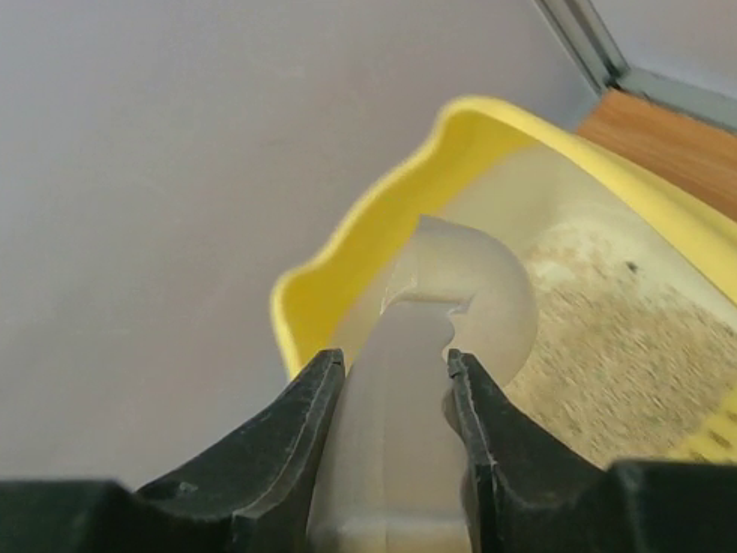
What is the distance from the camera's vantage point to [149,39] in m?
0.505

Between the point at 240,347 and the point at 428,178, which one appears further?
the point at 240,347

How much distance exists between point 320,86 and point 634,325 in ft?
1.069

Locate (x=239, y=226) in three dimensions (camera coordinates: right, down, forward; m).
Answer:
(-0.118, -0.046, 0.600)

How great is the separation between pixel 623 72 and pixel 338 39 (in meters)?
0.280

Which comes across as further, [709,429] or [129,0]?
[129,0]

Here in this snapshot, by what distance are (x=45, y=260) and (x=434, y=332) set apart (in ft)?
1.665

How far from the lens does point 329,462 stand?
4.01 inches

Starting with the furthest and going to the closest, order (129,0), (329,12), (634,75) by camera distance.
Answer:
1. (634,75)
2. (329,12)
3. (129,0)

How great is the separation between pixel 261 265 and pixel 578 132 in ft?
1.048

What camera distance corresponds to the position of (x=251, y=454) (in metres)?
0.088

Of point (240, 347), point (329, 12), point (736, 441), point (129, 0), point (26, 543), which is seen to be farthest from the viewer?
point (240, 347)

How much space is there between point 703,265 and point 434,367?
227 mm

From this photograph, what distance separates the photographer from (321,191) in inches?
24.05

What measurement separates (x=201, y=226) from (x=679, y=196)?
1.312ft

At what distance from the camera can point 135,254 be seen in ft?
1.910

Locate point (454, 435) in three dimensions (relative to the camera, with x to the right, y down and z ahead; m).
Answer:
(0.014, 0.027, 0.107)

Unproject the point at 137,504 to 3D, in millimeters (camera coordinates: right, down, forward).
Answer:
(-14, 14, 40)

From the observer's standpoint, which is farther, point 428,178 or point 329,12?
point 329,12

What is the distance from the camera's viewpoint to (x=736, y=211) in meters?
0.433

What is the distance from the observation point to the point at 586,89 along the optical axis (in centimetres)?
64.9

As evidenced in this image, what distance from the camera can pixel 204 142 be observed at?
1.823ft

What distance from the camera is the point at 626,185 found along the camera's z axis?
0.333 metres
